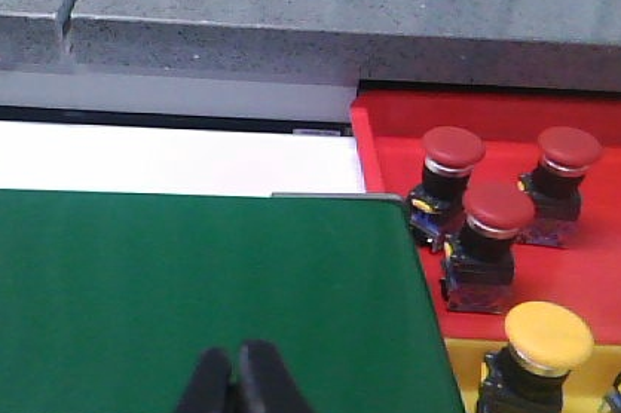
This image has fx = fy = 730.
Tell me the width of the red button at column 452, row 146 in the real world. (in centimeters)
That'd be about 3.5 cm.
